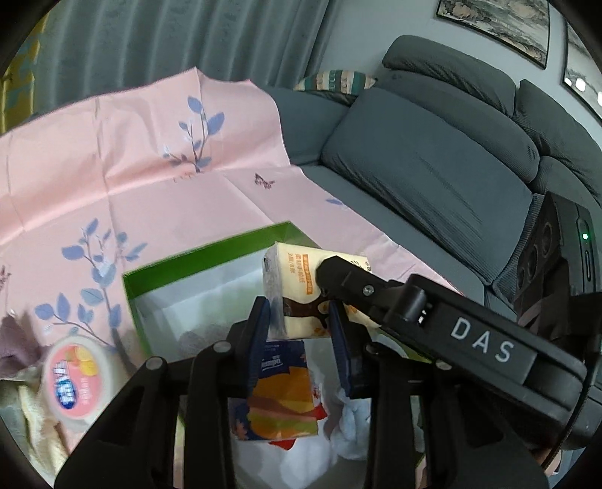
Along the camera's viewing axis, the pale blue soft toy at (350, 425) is 128 mm out.
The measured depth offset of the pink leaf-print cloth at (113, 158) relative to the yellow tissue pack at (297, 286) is 199 mm.
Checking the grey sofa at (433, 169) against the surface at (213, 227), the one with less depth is the surface at (213, 227).
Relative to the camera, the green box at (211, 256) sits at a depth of 219 mm.
